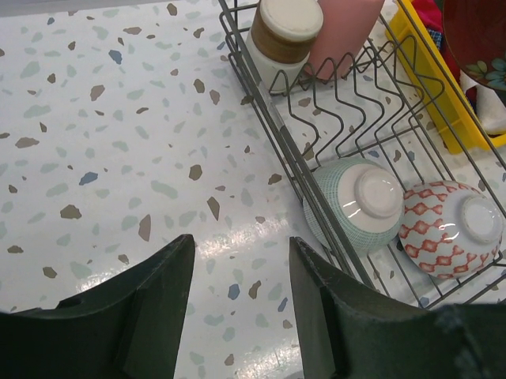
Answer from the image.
Prompt: Check the distance from my fingertips to the patterned bowl seen at <451, 234>.
Response: The fingertips are 26.2cm from the patterned bowl seen at <451, 234>.

